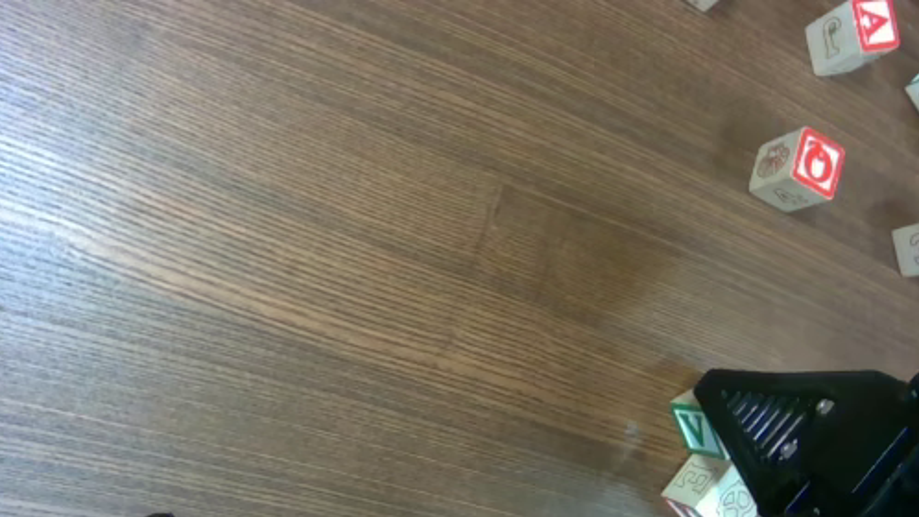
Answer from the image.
From where this photo was taken, how far away is the pretzel-marked cube at pixel (801, 157), in centimeters?
30.4

The pretzel-marked cube at pixel (801, 157) — how wide is it in reality, in centimeters?
4.3

